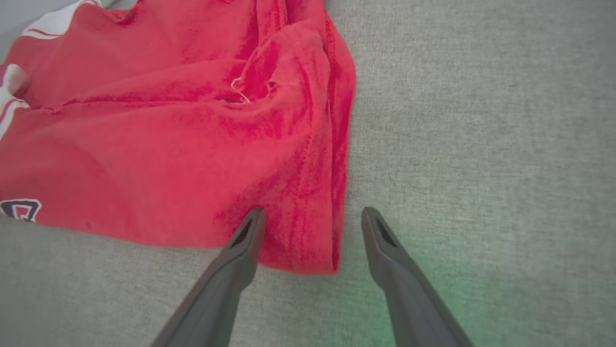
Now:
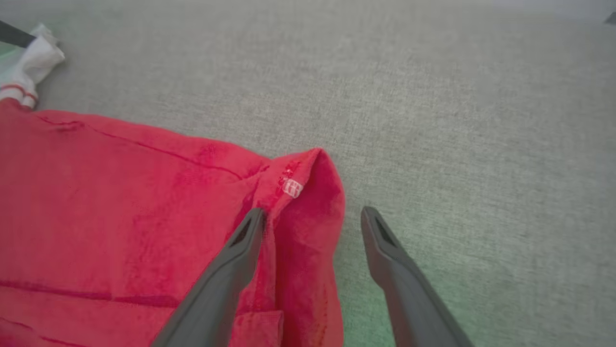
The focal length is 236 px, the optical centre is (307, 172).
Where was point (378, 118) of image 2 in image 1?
[359, 21]
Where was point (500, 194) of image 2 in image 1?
[484, 58]
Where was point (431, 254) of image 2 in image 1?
[423, 120]
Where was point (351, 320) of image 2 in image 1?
[355, 188]
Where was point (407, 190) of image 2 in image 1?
[394, 73]
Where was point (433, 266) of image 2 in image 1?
[426, 130]
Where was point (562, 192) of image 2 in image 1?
[547, 45]
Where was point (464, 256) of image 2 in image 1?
[455, 116]
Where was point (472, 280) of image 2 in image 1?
[466, 134]
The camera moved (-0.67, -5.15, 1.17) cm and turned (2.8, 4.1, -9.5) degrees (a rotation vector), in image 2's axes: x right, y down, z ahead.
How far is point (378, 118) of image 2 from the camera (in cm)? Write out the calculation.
In image 1: (359, 21)
Lens distortion: small
With the camera's turn undone = (359, 21) rotated by (-2.8, -4.1, 9.5) degrees = (362, 48)
Shift in y = 48 - 118 = -70 px
Pixels from centre = 48 - 172 = -124 px
Depth = (focal length · move down - pixels from centre · move ahead) / shift = (236 · (-5.15) - (-124) · 1.17) / (-70) = (-1215.4 - (-145.08)) / (-70) = -1070.32 / (-70) = 15.3 cm
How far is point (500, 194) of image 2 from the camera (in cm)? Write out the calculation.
In image 1: (484, 58)
Lens distortion: small
With the camera's turn undone = (484, 58) rotated by (-2.8, -4.1, 9.5) degrees = (470, 104)
Shift in y = 104 - 194 = -90 px
Pixels from centre = 104 - 172 = -68 px
Depth = (focal length · move down - pixels from centre · move ahead) / shift = (236 · (-5.15) - (-68) · 1.17) / (-90) = (-1215.4 - (-79.56)) / (-90) = -1135.84 / (-90) = 12.6 cm
